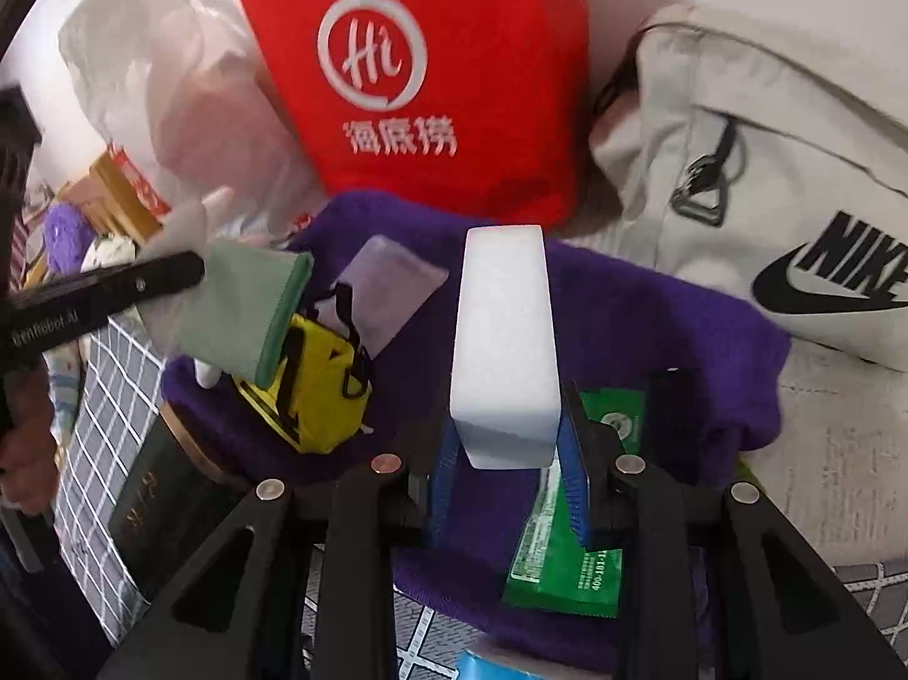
toward the purple cloth @ (626, 323), the camera-relative depth direction for the green packet: farther
The green packet @ (553, 574) reaches the white foam block @ (505, 371) after moving, by the camera's directions, 2 centimeters to the left, 11 centimeters up and 4 centimeters back.
The green packet is the target; the vertical direction the purple cloth @ (626, 323) needs to travel in the image is down.
